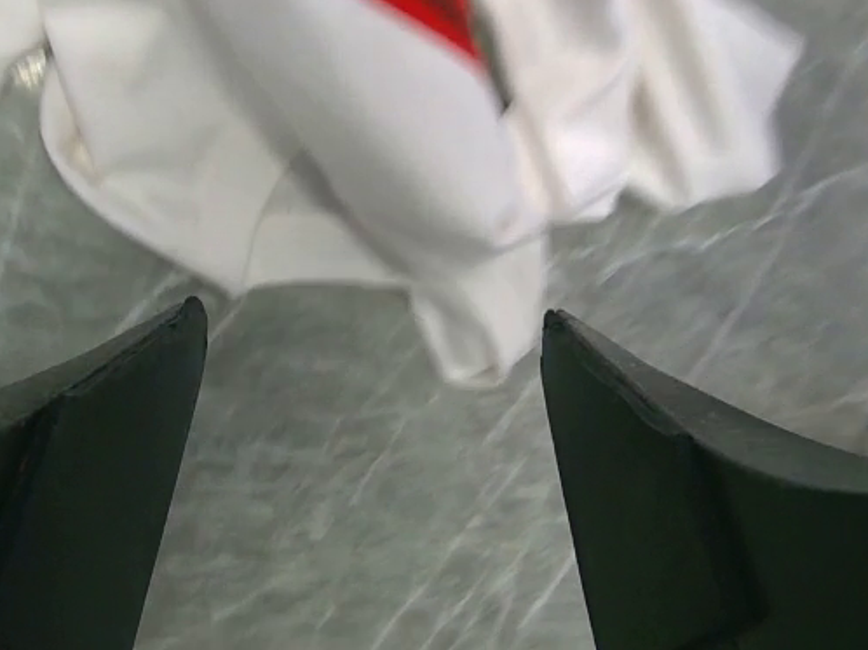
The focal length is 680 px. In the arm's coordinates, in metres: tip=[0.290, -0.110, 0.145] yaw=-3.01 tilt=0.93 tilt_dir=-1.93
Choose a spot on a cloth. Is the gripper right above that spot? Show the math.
Cloth: at (438, 162)
Going straight down, the gripper lands at: (197, 254)
Offset right in the image ≈ 0.065 m
Offset up in the image ≈ 0.036 m
Image right, in the arm's axes = (cos(yaw), sin(yaw)) = (cos(-3.01), sin(-3.01)) = (-0.991, -0.131)
Image up, in the arm's axes = (-sin(yaw), cos(yaw)) = (0.131, -0.991)
Move = offset right × image right + offset up × image up = 0.065 × (-0.991, -0.131) + 0.036 × (0.131, -0.991) = (-0.060, -0.044) m
Goal = tip + move = (0.290, -0.110) + (-0.060, -0.044) = (0.230, -0.154) m
Length of the move = √((-0.060)² + (-0.044)²) = 0.074 m
Lined up (within 0.02 m)? 0.074 ≥ 0.02, so no
